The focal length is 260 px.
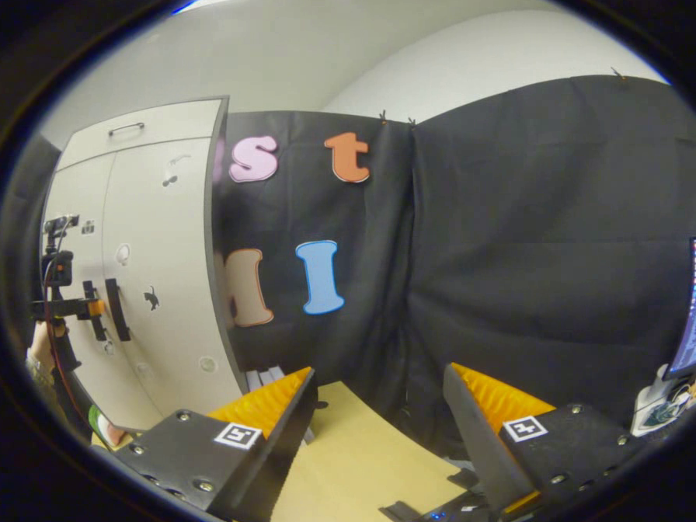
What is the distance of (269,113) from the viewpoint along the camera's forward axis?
94.3cm

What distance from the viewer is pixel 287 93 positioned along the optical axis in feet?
7.161

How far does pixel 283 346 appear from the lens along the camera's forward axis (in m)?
0.911

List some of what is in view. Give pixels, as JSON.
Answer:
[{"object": "cabinet", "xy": [140, 238]}]

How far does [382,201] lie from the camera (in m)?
1.028

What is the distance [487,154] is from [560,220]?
1.364 ft

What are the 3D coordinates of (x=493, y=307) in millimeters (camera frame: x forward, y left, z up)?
(732, -494, -179)

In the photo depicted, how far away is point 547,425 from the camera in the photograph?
0.166ft

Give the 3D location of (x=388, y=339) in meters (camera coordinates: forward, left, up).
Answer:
(1.076, -0.181, -0.410)

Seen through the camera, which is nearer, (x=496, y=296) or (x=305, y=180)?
(x=496, y=296)

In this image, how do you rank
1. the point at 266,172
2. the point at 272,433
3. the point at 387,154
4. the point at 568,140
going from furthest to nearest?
1. the point at 387,154
2. the point at 266,172
3. the point at 568,140
4. the point at 272,433

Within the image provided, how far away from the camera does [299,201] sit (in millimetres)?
941

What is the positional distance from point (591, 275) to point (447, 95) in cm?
138.2

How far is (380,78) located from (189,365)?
8.318ft

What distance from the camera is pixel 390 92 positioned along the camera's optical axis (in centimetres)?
156.0

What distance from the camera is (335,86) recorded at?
2.171 metres

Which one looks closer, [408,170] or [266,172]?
[266,172]

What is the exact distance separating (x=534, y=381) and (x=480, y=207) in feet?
2.466
